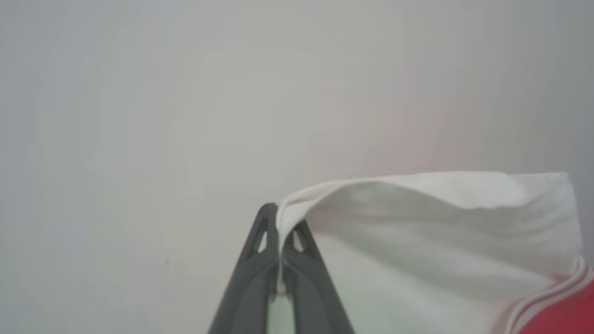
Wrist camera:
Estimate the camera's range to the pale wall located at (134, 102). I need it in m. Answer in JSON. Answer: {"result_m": 0.297}
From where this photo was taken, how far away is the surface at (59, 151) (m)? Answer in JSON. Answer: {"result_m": 0.289}
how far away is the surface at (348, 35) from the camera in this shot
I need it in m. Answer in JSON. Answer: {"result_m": 0.346}
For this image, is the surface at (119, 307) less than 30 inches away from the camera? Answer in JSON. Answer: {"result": true}
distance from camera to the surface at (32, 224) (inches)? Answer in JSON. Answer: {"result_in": 10.9}
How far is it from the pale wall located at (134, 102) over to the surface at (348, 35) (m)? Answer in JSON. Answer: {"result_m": 0.243}
